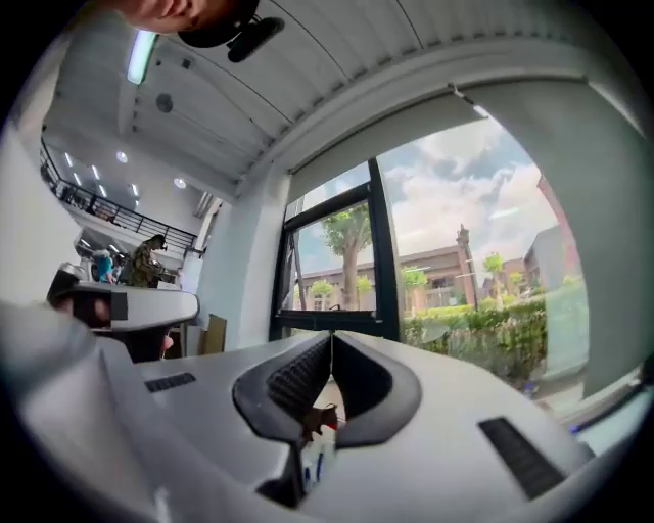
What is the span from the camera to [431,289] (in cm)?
61.6

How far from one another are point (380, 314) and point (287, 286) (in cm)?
82.2

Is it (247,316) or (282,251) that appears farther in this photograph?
(282,251)

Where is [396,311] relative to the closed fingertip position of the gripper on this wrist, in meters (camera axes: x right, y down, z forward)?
(0.284, 0.179, 0.515)

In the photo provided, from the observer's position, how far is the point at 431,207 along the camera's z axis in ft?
2.260

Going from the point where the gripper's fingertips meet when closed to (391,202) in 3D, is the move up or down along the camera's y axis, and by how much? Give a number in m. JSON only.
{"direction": "up", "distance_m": 0.368}

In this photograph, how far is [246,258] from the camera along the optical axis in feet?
3.599

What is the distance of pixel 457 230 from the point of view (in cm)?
59.7

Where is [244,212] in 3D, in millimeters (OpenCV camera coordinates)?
(-953, -483, 1501)

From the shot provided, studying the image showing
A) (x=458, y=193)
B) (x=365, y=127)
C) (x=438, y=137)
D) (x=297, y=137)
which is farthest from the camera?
(x=297, y=137)

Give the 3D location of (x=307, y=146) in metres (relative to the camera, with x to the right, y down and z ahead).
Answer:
(-0.251, -1.071, 1.290)

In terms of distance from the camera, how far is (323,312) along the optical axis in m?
0.876

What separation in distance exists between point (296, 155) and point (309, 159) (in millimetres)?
143

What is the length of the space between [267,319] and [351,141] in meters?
1.566

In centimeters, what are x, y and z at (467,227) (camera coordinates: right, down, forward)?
(61.5, -13.9, 56.9)

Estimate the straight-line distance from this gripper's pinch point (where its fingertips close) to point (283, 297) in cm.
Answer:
117.1

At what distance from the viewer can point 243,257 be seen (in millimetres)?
1145

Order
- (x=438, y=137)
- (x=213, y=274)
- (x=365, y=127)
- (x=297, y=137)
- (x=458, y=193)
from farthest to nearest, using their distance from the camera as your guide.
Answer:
(x=213, y=274), (x=297, y=137), (x=365, y=127), (x=438, y=137), (x=458, y=193)

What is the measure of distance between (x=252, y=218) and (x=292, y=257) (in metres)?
0.514

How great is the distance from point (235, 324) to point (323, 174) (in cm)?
133.6

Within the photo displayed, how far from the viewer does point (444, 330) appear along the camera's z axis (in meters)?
0.542

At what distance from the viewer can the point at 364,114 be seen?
38.58 inches

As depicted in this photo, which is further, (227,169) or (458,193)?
(227,169)

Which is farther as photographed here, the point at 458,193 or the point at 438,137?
the point at 438,137

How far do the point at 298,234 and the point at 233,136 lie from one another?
4.741ft

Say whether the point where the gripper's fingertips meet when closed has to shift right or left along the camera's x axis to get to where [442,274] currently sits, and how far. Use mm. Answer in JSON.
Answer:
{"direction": "right", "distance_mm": 497}

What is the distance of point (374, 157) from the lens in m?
0.933
